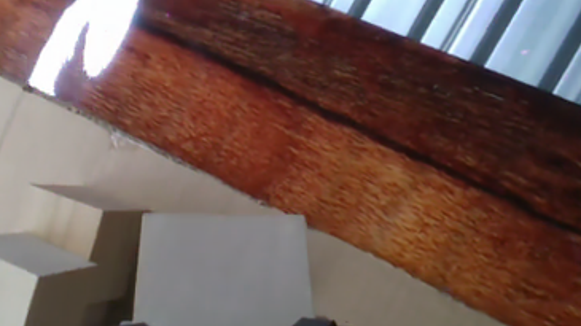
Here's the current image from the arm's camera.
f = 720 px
distance from camera to the point at x=457, y=196:
433 mm
the point at x=172, y=96 z distance from camera:
488 mm
the point at x=105, y=156 depth:
494 mm
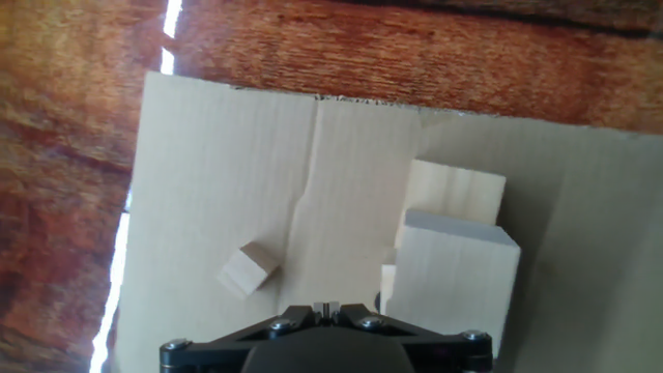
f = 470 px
distance from camera to the point at x=169, y=146:
393 mm
the point at x=106, y=345 z distance from camera:
422 mm
the point at x=620, y=105 depth:
339 mm
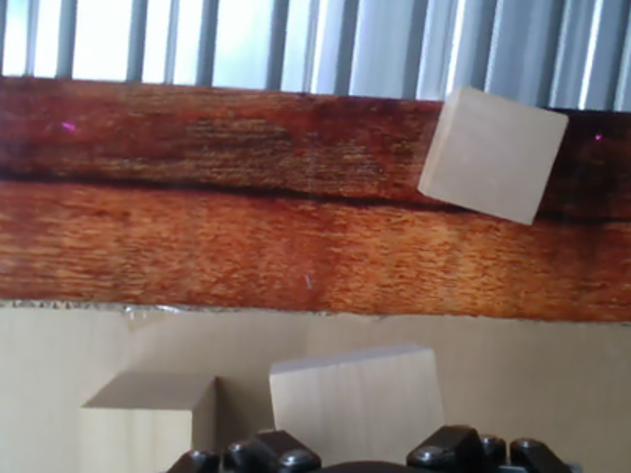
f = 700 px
distance from camera to the point at x=219, y=88:
419 mm
the point at x=150, y=172 z distance from camera:
429 mm
the point at x=527, y=25 depth:
407 mm
